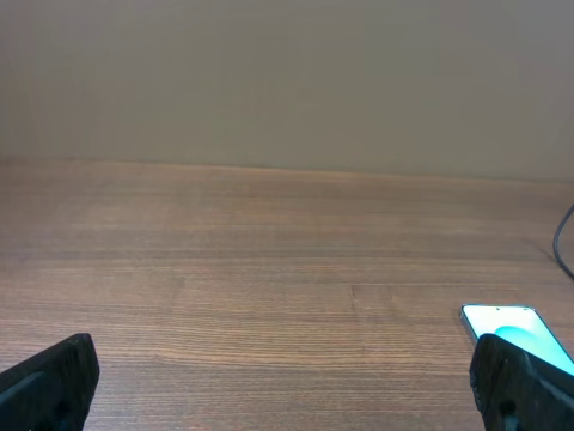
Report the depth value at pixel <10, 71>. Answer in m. approximately 0.55 meters
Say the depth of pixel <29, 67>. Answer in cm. approximately 55 centimeters
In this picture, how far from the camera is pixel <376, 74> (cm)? approximately 56 centimeters
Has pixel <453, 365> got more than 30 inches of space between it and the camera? nope
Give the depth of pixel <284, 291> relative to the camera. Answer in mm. approximately 373 millimeters
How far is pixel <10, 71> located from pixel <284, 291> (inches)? approximately 20 inches
